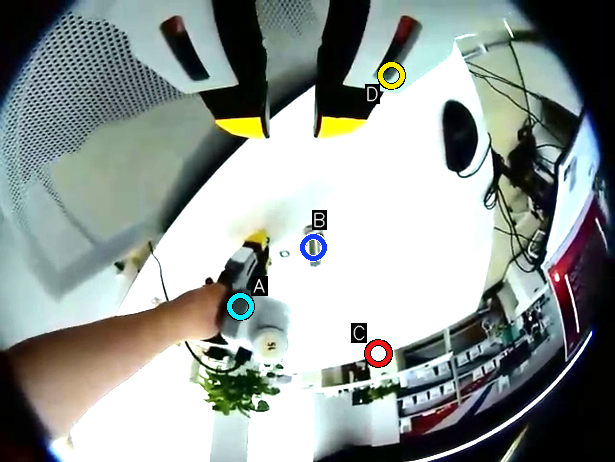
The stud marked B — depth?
Approximately 30.5 centimeters
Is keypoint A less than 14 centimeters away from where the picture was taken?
Nope
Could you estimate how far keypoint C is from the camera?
Approximately 92.8 centimeters
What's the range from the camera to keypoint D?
Approximately 5.2 centimeters
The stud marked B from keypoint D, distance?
Approximately 26.7 centimeters
